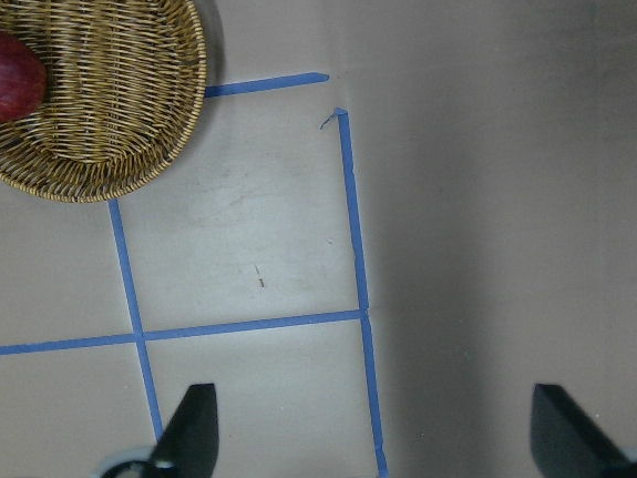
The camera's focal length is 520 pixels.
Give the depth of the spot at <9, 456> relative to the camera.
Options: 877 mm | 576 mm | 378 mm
576 mm
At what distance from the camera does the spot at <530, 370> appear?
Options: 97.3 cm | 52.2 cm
52.2 cm
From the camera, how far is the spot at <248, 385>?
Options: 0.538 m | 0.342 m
0.538 m
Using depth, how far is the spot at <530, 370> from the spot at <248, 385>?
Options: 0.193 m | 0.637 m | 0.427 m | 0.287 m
0.287 m
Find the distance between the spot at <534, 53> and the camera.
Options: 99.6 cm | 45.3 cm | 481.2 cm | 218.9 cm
45.3 cm
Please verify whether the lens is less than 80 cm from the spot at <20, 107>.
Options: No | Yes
Yes
